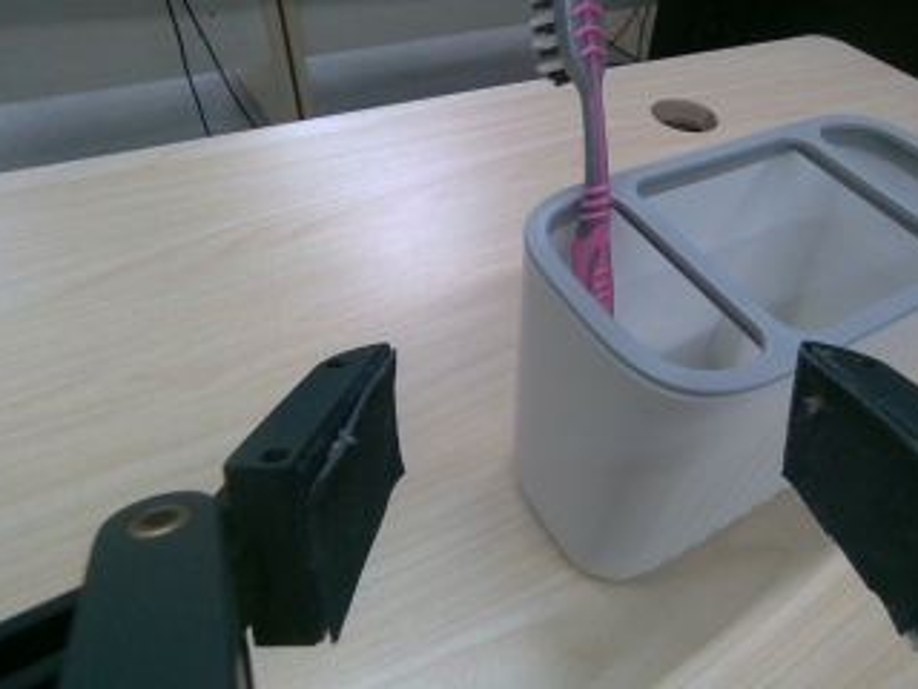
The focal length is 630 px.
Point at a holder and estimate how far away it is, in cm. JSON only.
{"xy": [727, 388], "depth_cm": 13.1}
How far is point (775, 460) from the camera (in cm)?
19.8
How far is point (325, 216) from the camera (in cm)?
33.1
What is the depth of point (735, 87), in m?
0.485
